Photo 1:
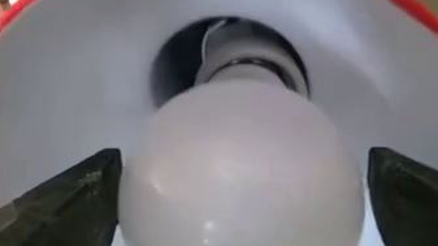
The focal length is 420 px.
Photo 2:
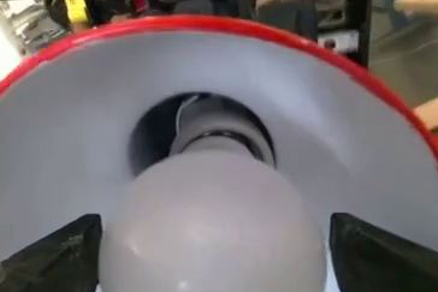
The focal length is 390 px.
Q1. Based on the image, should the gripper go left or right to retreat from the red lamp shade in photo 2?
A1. Right

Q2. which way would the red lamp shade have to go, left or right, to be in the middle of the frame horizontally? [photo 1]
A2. Right

